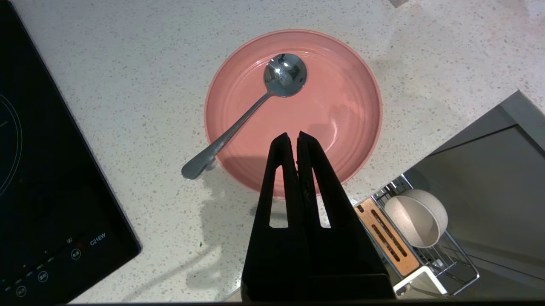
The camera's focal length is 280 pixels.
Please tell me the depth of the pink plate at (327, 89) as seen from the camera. Roughly 329 mm.
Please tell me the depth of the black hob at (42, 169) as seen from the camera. Roughly 368 mm.
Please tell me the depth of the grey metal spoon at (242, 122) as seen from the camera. Roughly 332 mm.
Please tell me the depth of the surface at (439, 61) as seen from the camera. Roughly 319 mm.
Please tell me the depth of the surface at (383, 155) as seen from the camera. Roughly 309 mm.
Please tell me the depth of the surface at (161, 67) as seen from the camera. Roughly 379 mm.
